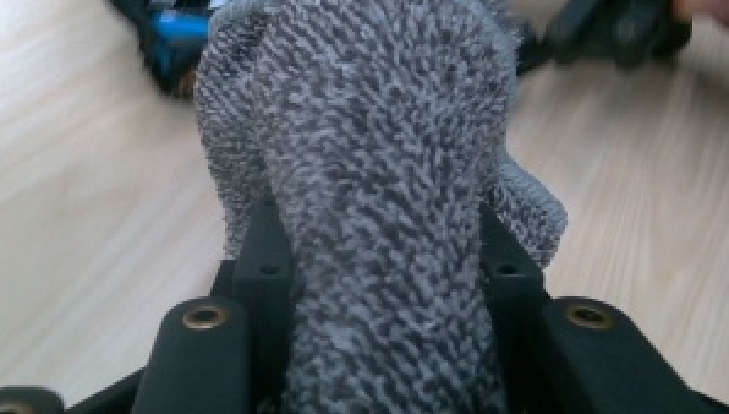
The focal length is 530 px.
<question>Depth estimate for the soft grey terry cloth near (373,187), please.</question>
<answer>0.078 m</answer>
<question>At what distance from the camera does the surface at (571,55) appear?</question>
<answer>0.210 m</answer>
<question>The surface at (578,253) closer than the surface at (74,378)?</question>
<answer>No</answer>
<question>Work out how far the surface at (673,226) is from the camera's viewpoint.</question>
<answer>0.227 m</answer>
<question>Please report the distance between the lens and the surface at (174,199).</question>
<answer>0.173 m</answer>
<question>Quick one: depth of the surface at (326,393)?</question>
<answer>0.069 m</answer>
